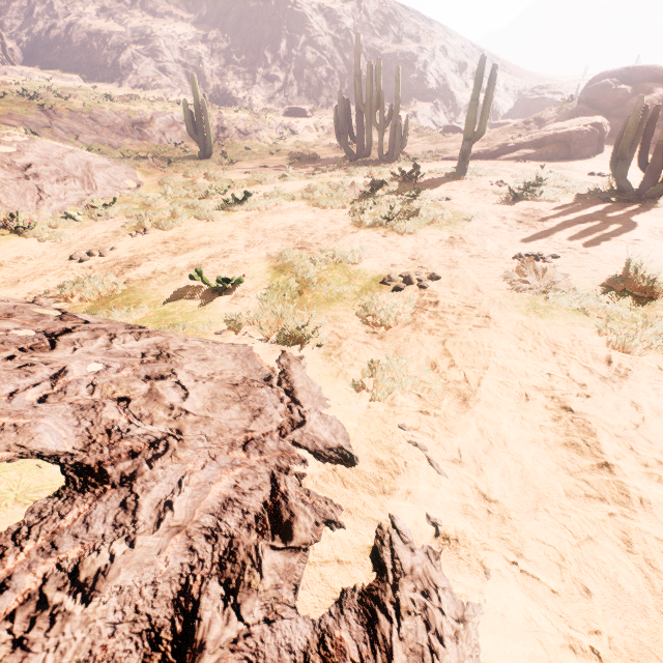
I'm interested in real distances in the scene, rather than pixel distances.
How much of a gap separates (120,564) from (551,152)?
1942 cm

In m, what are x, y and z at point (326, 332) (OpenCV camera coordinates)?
(-0.05, 0.01, 3.77)

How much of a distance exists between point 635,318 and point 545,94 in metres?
47.2

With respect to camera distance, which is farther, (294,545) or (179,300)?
(179,300)

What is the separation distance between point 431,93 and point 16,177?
1808 inches

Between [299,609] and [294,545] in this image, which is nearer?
[299,609]

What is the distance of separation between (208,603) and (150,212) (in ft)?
34.7

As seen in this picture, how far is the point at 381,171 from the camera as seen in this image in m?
13.8

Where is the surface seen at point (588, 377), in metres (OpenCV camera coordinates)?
(2.37, 0.42, 3.05)

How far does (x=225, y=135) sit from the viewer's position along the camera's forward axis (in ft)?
85.8

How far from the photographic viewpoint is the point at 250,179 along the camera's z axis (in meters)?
13.1

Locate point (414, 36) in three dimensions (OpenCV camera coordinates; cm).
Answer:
(1210, -4276, 4809)

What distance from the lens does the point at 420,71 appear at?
137ft

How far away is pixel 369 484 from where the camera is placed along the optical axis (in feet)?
6.11

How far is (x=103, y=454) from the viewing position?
1181mm

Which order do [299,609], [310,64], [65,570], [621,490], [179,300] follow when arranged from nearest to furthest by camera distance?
[65,570], [299,609], [621,490], [179,300], [310,64]

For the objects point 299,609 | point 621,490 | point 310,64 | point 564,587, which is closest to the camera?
point 299,609

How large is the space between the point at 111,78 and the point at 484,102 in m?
49.9

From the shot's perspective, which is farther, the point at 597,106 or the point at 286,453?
the point at 597,106

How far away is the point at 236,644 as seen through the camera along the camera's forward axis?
886 mm

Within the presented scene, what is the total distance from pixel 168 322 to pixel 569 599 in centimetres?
422

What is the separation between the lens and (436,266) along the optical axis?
5434 millimetres

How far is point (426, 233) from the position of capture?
22.9 ft
